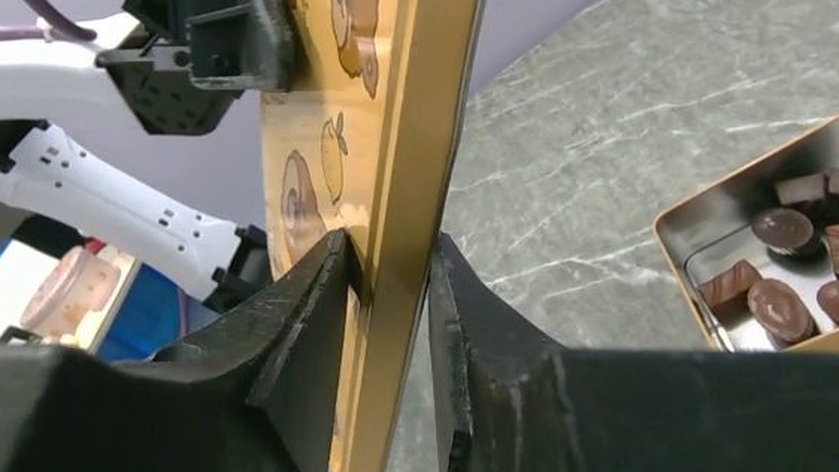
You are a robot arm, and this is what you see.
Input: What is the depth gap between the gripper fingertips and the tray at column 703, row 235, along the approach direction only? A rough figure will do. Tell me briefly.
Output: Close to 130mm.
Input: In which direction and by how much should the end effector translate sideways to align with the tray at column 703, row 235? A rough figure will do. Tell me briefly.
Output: Approximately 195mm right.
